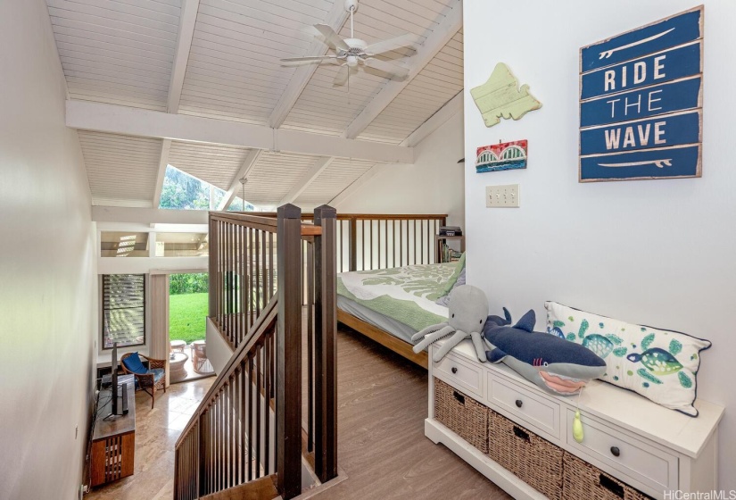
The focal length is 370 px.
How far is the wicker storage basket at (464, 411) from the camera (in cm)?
166.4
